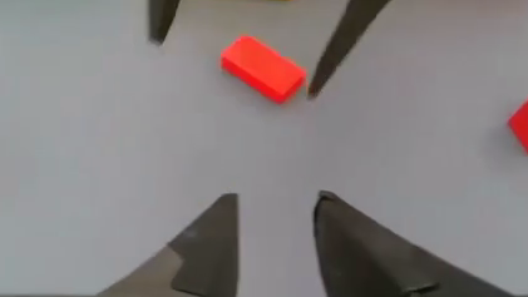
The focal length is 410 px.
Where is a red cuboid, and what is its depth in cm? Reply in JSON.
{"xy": [261, 67], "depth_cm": 30.5}
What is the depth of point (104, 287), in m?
0.234
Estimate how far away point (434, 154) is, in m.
0.279
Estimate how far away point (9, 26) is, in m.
0.347
